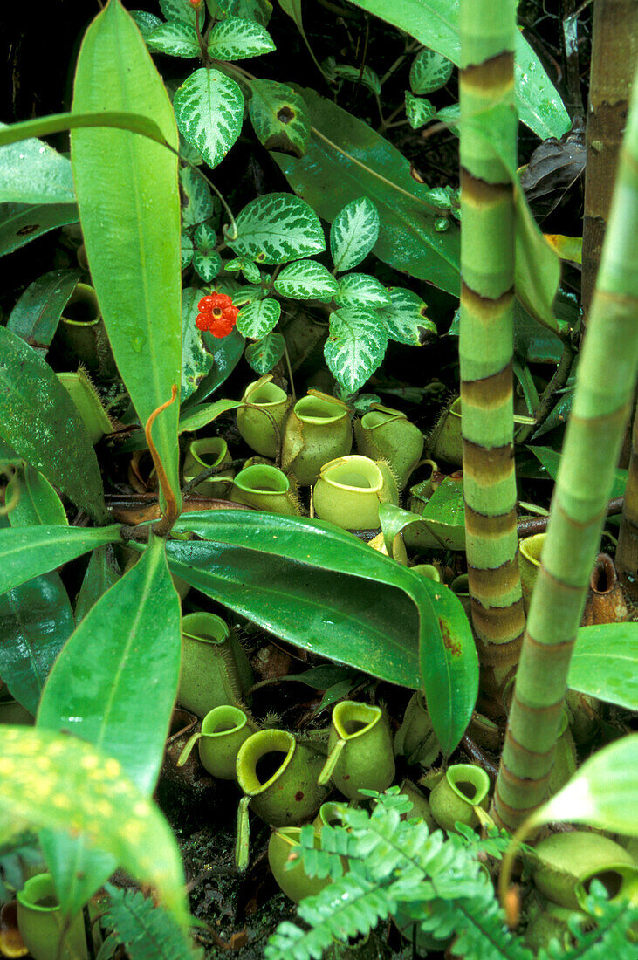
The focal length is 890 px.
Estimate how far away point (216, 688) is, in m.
0.494
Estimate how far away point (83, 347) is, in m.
0.621
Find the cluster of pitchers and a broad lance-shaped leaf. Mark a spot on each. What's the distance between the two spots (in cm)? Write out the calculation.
Cluster of pitchers: at (311, 457), depth ≈ 57.4 cm
Broad lance-shaped leaf: at (115, 699), depth ≈ 36.7 cm
Difference in the image plane ≈ 13.1 cm
Depth difference = 57.4 − 36.7 = 20.7 cm
Straight-line distance = √(difference in the image plane² + depth difference²) = √(13.1² + 20.7²) = 24.5 cm
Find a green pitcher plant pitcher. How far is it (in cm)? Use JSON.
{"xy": [277, 784], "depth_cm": 44.7}
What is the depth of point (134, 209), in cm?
45.1
